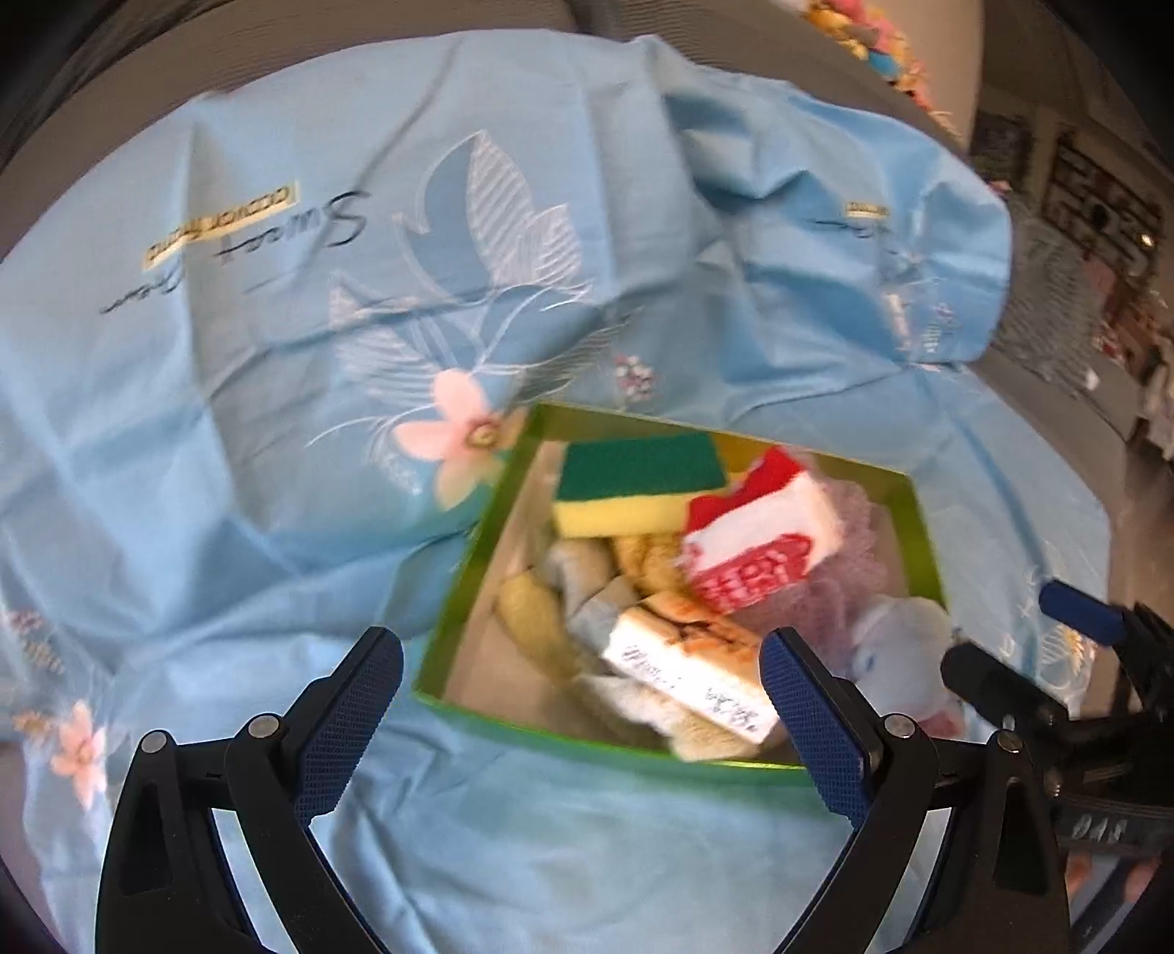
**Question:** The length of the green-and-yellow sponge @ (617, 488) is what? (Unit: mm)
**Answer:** Around 87 mm

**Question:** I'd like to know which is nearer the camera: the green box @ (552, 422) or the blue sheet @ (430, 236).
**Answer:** The blue sheet

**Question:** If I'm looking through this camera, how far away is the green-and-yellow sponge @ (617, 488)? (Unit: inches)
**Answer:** Around 9.0 in

